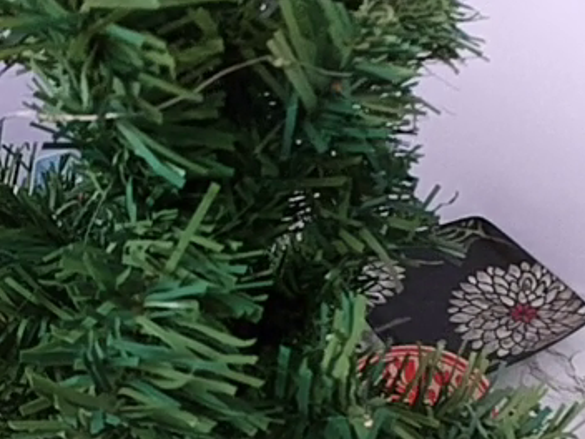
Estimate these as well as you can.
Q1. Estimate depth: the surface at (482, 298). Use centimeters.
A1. The camera sees the surface at (482, 298) at a depth of 52.0 cm.

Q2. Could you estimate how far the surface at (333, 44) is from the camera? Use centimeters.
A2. The distance between the lens and the surface at (333, 44) is 11.0 cm.

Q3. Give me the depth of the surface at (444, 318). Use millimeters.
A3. From the viewpoint of this photo, the surface at (444, 318) is 498 mm away.

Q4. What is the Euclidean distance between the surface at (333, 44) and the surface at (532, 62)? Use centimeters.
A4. From the surface at (333, 44) to the surface at (532, 62) it is 45.9 cm.

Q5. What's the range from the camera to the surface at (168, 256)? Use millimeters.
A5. The surface at (168, 256) sits 104 mm from the camera.

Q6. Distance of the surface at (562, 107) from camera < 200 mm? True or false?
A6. false

